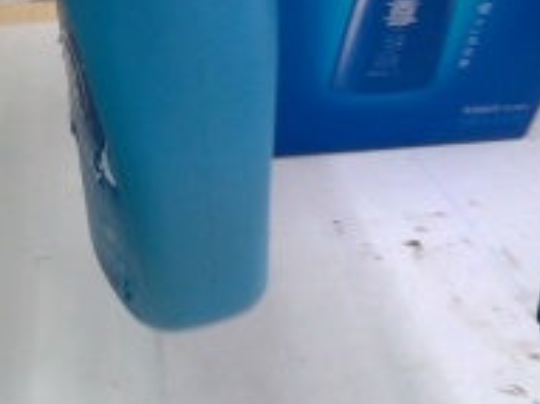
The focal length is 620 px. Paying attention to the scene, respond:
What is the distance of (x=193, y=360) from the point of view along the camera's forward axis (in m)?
0.271

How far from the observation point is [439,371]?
0.940 feet

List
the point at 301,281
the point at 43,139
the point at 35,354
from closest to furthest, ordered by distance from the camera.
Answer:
the point at 35,354 → the point at 301,281 → the point at 43,139

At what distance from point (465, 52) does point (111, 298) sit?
0.810 feet

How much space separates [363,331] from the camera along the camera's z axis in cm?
29.6

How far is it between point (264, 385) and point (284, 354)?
0.019 meters

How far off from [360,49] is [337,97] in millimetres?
32

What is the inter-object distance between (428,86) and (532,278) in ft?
0.409

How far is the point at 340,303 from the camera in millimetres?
308

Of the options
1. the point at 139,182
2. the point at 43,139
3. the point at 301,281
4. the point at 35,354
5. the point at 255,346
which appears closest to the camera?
the point at 139,182

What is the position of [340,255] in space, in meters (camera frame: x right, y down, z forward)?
(0.036, 0.028, 0.332)

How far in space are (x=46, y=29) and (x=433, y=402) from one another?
0.403 meters

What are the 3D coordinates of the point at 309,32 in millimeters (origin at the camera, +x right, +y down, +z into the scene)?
(21, -93, 337)

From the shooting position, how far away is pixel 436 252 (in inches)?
13.53

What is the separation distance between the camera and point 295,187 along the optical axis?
37.1 centimetres

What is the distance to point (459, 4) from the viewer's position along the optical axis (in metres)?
0.351

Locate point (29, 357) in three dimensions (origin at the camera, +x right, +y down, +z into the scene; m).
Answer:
(-0.105, 0.068, 0.260)

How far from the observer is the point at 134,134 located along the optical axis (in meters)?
0.118

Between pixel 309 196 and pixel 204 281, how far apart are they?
0.741 feet

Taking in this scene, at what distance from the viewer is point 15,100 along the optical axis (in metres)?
0.404

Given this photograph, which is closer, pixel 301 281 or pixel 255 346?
pixel 255 346

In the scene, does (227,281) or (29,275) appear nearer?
(227,281)

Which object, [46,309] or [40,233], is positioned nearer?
[46,309]
